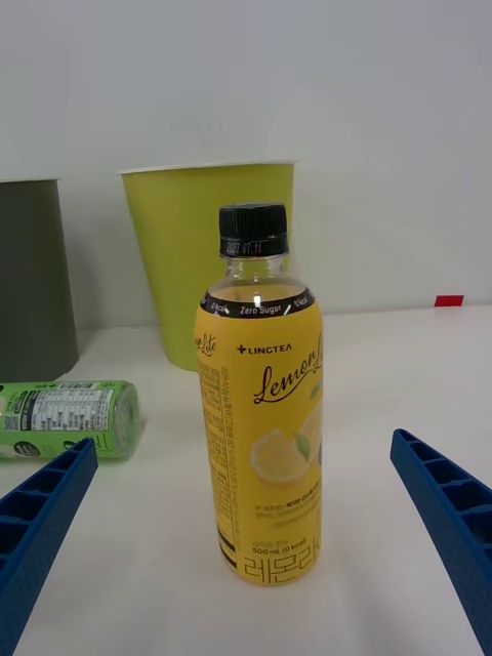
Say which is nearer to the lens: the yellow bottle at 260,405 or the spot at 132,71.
yellow bottle at 260,405

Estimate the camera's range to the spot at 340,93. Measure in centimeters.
52.5

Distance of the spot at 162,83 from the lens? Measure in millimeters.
517

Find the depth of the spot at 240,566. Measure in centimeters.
22.7

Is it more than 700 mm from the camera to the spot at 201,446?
no

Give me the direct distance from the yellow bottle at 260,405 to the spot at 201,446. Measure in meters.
0.191

